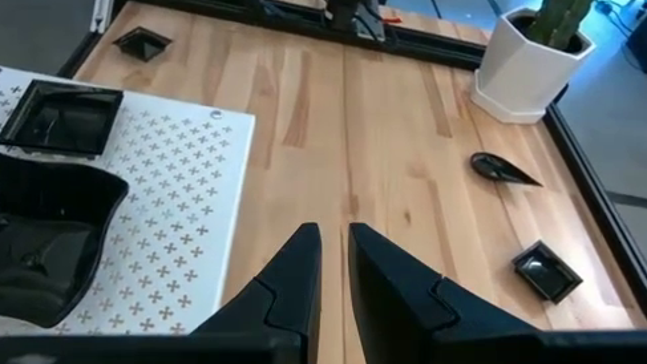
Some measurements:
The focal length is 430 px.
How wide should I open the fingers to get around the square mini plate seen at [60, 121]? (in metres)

0.064 m

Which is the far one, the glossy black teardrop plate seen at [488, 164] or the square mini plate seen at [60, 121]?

the glossy black teardrop plate

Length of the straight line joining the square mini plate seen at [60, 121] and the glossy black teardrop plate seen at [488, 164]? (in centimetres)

52.8 cm

